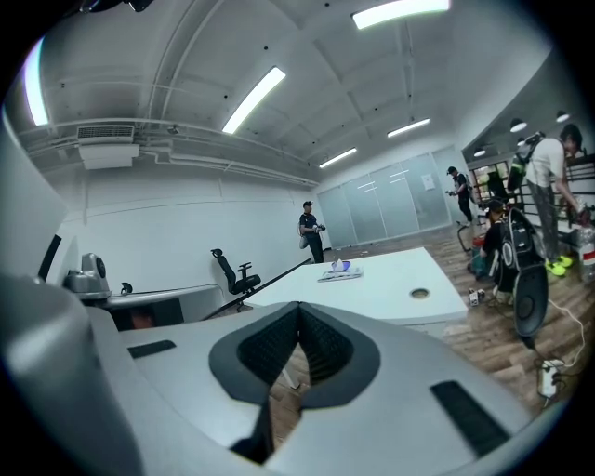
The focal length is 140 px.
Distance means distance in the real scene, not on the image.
(1) What's the spatial distance between point 229,136 and point 208,122? Round it.
Solution: 0.5 m.
(2) Measure point 178,281 to point 354,228, straight line. Round it.
Solution: 5.1 m.
(3) What's the camera's distance to point 326,212? Round it.
Solution: 5.3 m.
(4) what is distance of point 229,136 to the camera
Round it.
Solution: 2.5 m.
(5) whether point 218,209 is farther from the viewer than point 178,281
Reply YES or NO.
Solution: YES.
